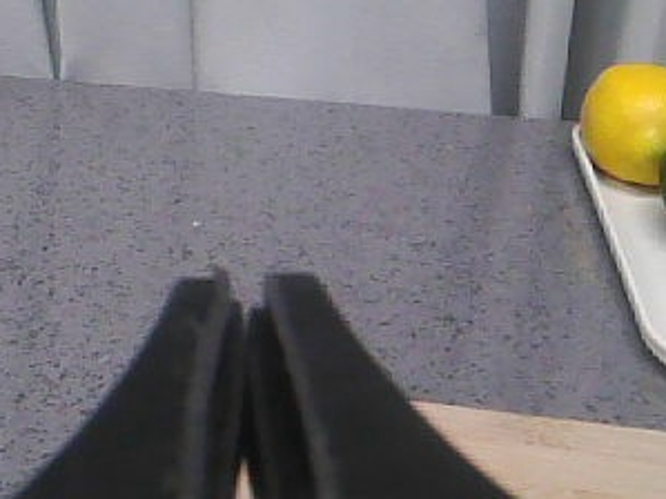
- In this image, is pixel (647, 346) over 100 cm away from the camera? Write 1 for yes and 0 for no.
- 0
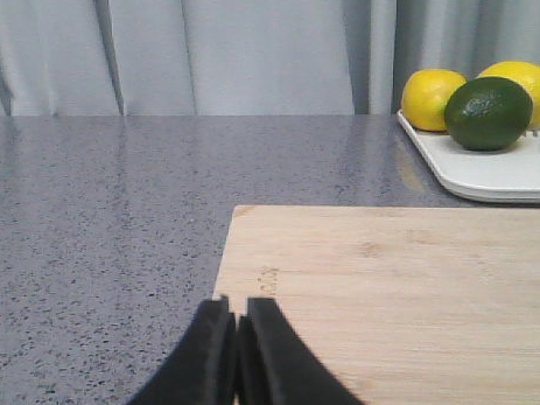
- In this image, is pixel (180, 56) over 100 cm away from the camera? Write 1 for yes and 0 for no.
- 0
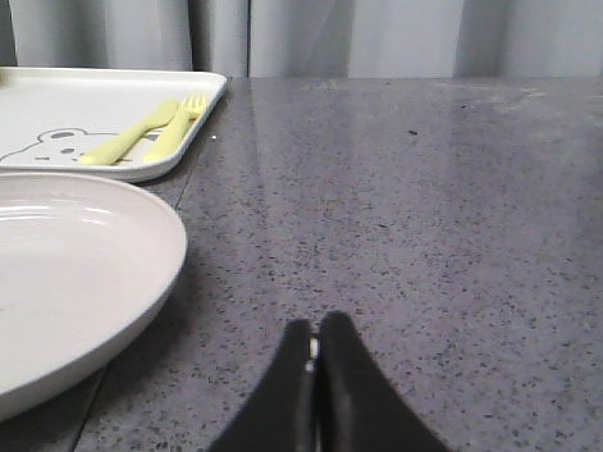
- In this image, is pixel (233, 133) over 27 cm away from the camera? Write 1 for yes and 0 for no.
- 1
